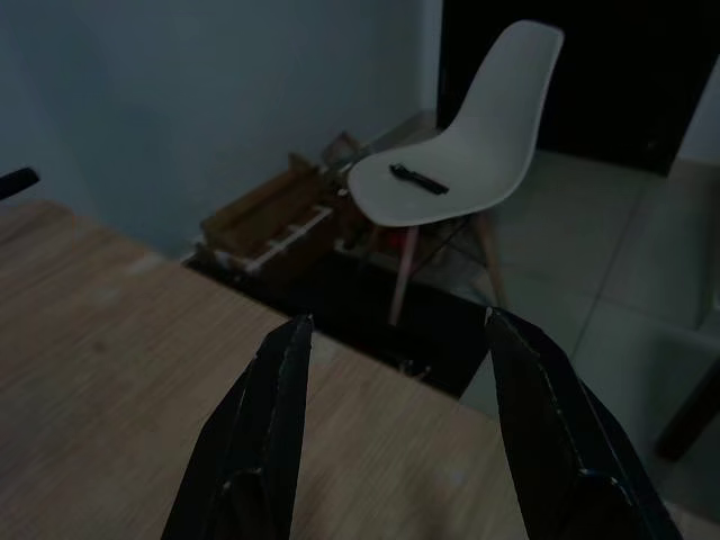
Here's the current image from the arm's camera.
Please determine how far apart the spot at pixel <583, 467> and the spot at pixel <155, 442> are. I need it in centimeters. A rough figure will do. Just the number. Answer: 25
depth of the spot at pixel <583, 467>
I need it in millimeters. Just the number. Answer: 64
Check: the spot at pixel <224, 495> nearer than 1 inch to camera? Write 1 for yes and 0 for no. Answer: 0
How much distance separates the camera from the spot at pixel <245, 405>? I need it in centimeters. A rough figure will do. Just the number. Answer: 8
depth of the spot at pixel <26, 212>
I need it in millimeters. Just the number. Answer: 466
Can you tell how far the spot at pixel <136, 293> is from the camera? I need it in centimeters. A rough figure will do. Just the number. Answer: 36
